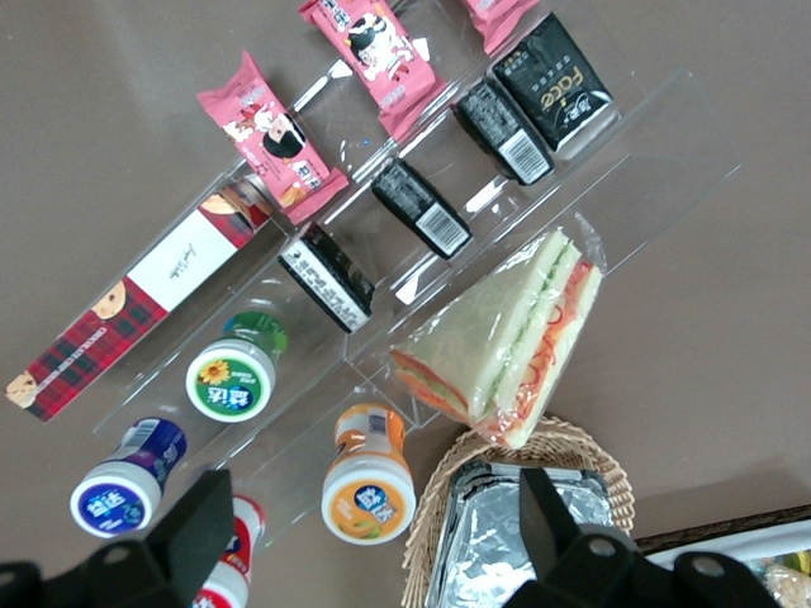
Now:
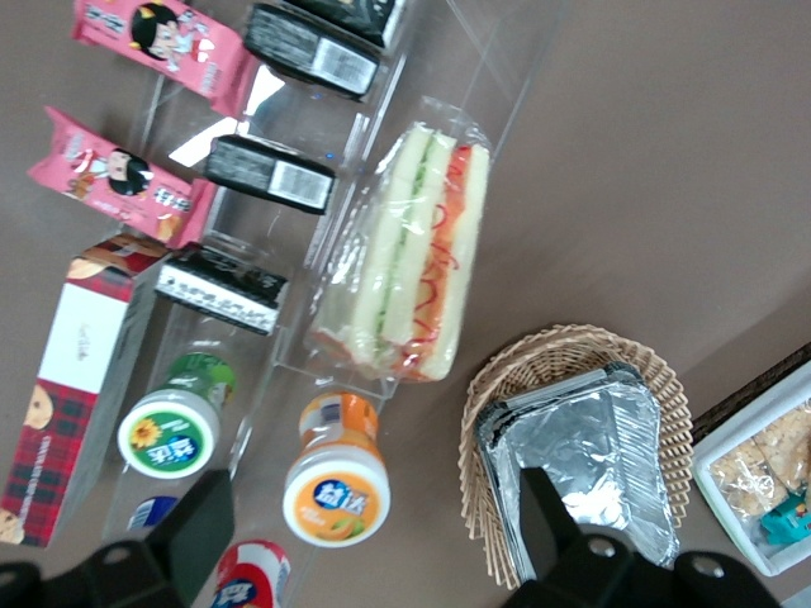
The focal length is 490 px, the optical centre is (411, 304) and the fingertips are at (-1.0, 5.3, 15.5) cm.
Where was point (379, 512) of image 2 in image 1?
[398, 527]
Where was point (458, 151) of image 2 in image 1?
[579, 264]
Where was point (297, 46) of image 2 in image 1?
[498, 124]
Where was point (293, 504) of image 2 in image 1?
[334, 493]
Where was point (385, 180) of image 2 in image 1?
[525, 267]
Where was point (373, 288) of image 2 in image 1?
[497, 358]
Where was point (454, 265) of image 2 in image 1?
[553, 361]
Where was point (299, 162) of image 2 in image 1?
[450, 211]
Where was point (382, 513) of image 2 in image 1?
[399, 529]
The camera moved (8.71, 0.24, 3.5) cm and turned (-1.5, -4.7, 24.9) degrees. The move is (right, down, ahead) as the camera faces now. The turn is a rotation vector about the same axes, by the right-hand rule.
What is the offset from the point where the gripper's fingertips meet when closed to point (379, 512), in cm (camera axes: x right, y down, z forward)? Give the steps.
Match in image 1: (398, 527)
Lens distortion: small
Without the rotation = (398, 527) rotated by (1.5, 4.7, -24.9) degrees = (529, 490)
Disparity in x = 529 − 379 = 150 px
Pixels from centre = 529 − 411 = 118 px
Depth = (focal length × move right − pixels from centre × move ahead) ÷ disparity = (490 × 8.71 − 118 × 3.5) ÷ 150 = (4267.9 − 413) ÷ 150 = 3854.9 ÷ 150 = 25.7 cm
Right of the camera = (x − centre x) × depth ÷ focal length = (379 − 411) × 25.7 ÷ 490 = -1.7 cm
Down from the camera = (y − centre y) × depth ÷ focal length = (512 − 304) × 25.7 ÷ 490 = 10.9 cm
From the fingertips = (right, down, depth) − fingertips = (-1.7, 10.9, 25.7) − (-1.0, 5.3, 15.5) = (-0.7, 5.6, 10.2) cm
Between the fingers? no
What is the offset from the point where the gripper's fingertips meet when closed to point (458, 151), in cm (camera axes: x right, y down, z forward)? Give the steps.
Match in image 1: (579, 264)
Lens distortion: small
Without the rotation = (579, 264) rotated by (1.5, 4.7, -24.9) degrees = (588, 172)
Disparity in x = 588 − 458 = 130 px
Pixels from centre = 588 − 411 = 177 px
Depth = (focal length × move right − pixels from centre × move ahead) ÷ disparity = (490 × 8.71 − 177 × 3.5) ÷ 130 = (4267.9 − 619.5) ÷ 130 = 3648.4 ÷ 130 = 28.1 cm
Right of the camera = (x − centre x) × depth ÷ focal length = (458 − 411) × 28.1 ÷ 490 = 2.7 cm
Down from the camera = (y − centre y) × depth ÷ focal length = (151 − 304) × 28.1 ÷ 490 = -8.8 cm
From the fingertips = (right, down, depth) − fingertips = (2.7, -8.8, 28.1) − (-1.0, 5.3, 15.5) = (3.7, -14.1, 12.6) cm
Between the fingers? no
